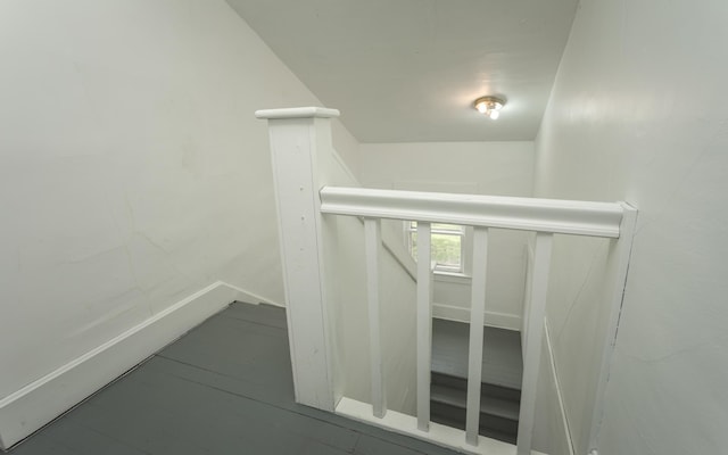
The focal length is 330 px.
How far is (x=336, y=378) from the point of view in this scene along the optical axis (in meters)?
1.06

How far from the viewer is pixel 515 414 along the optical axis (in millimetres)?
2836

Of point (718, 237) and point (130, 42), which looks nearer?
point (718, 237)

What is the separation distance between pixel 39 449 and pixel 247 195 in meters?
1.34

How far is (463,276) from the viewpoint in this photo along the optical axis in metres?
4.02

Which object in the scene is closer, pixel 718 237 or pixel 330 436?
pixel 718 237

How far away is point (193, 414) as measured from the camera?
3.57 feet

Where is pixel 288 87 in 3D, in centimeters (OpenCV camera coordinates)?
(-54, -101, 236)

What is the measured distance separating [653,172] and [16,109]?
5.48 ft

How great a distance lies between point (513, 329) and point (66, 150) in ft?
13.6

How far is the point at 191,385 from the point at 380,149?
10.4ft

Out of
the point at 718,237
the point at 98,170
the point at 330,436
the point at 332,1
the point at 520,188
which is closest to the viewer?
the point at 718,237

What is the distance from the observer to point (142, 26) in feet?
4.48

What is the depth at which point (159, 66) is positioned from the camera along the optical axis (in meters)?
1.44

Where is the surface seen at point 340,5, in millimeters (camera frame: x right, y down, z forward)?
(-122, -1164, 1724)

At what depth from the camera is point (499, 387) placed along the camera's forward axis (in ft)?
9.94

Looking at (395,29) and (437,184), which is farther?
(437,184)

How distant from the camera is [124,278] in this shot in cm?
132

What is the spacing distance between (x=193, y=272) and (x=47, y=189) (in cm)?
68

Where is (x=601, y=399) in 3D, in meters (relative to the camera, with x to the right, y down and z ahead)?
(0.54, 0.39, 0.75)

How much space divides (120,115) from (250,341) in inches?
41.8

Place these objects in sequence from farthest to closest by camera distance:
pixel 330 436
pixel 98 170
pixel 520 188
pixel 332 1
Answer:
pixel 520 188
pixel 332 1
pixel 98 170
pixel 330 436

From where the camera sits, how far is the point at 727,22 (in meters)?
0.43
